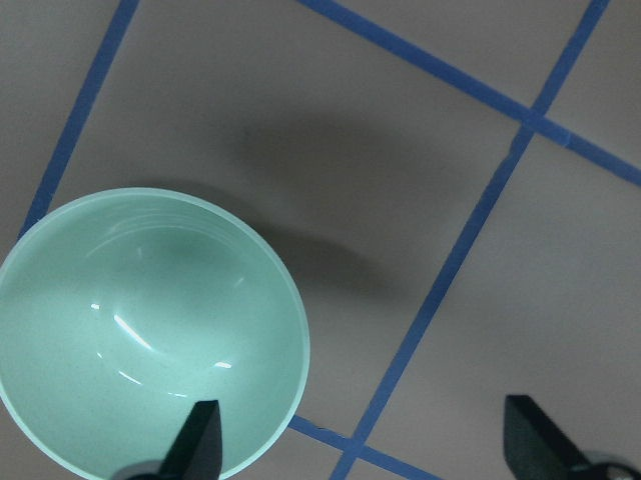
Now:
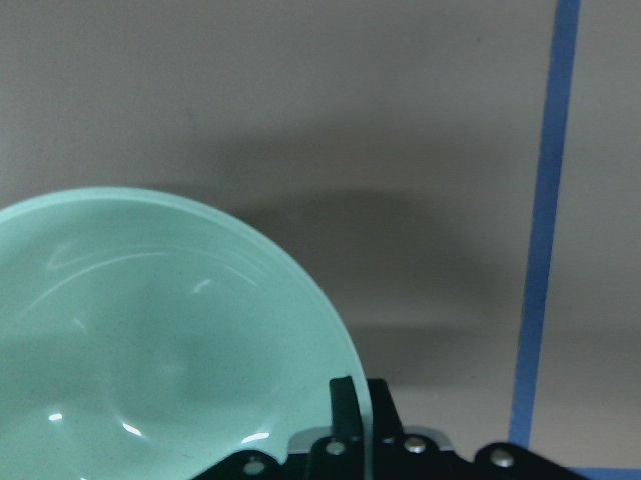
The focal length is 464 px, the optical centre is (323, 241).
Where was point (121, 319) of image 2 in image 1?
[145, 242]
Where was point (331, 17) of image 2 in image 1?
[361, 110]
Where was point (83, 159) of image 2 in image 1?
[161, 126]
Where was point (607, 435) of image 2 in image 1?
[420, 446]
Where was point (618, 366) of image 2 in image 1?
[445, 404]
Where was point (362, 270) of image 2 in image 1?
[311, 276]
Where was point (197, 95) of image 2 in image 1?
[255, 119]
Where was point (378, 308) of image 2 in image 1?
[311, 304]
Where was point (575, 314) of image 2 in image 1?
[432, 360]
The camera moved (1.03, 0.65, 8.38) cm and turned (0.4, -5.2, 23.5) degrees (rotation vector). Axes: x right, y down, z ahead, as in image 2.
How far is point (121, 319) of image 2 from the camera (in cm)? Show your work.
Match in image 1: (145, 242)
Lens distortion: small
With the camera's turn undone = (145, 242) rotated by (-0.4, 5.2, -23.5) degrees = (206, 306)
Parallax in x = 206 − 121 = 85 px
Pixels from centre = 206 − 323 = -117 px
Depth = (focal length × move right − pixels from centre × move ahead) ÷ parallax = (464 × 1.03 − (-117) × 8.38) ÷ 85 = (477.92 − (-980.46)) ÷ 85 = 1458.38 ÷ 85 = 17.2 cm
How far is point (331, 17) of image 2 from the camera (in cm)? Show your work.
Match in image 1: (361, 110)
Lens distortion: small
With the camera's turn undone = (361, 110) rotated by (-0.4, 5.2, -23.5) degrees = (347, 100)
Parallax in y = 100 − 17 = 83 px
Pixels from centre = 100 − 241 = -141 px
Depth = (focal length × move down − pixels from centre × move ahead) ÷ parallax = (464 × 0.65 − (-141) × 8.38) ÷ 83 = (301.6 − (-1181.58)) ÷ 83 = 1483.18 ÷ 83 = 17.9 cm
